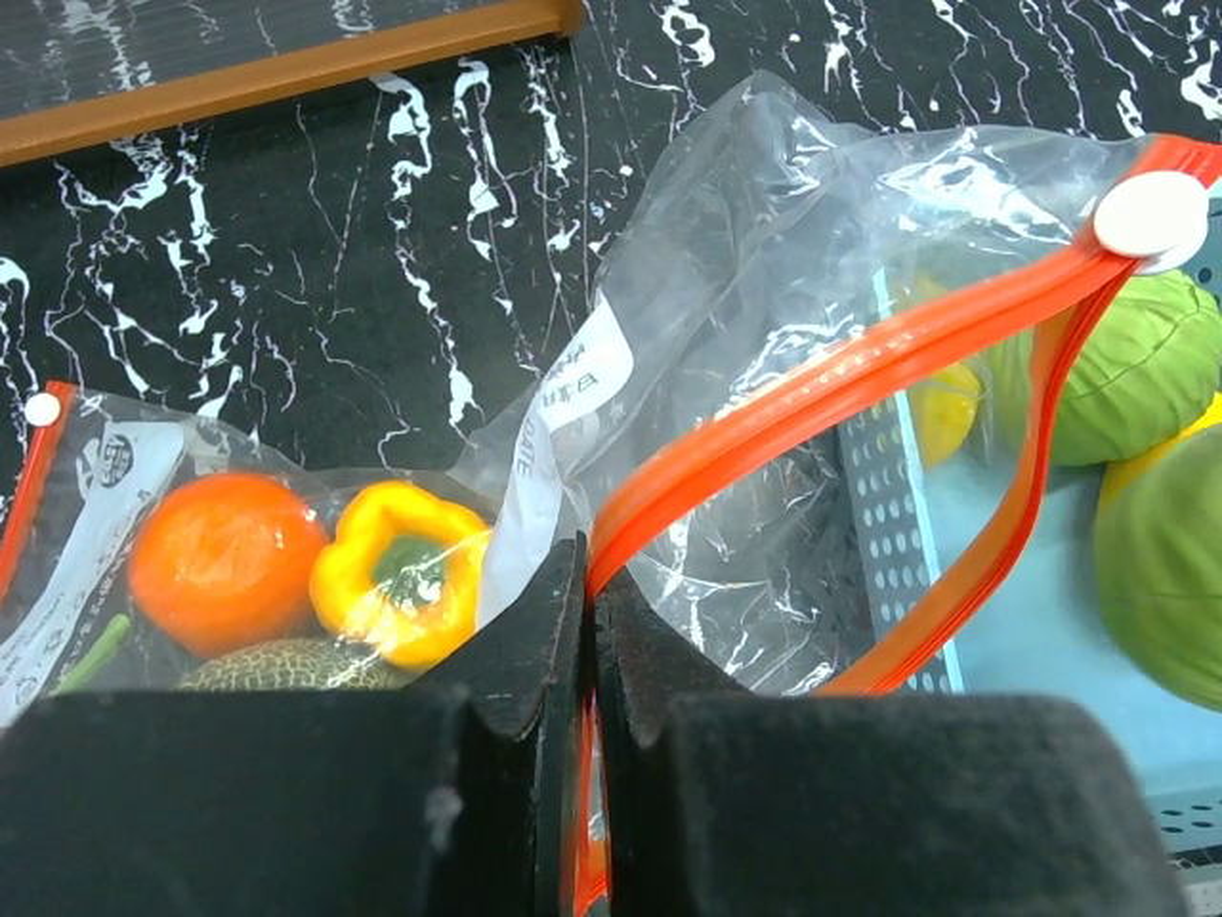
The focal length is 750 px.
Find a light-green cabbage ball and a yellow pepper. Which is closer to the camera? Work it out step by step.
Light-green cabbage ball: pixel (1142, 377), depth ≈ 30.6 cm
Yellow pepper: pixel (413, 635), depth ≈ 27.6 cm
Compare the depths: 27.6 < 30.6
Closer: yellow pepper
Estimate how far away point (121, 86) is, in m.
0.393
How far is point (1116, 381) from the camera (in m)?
0.310
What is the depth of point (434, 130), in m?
0.404
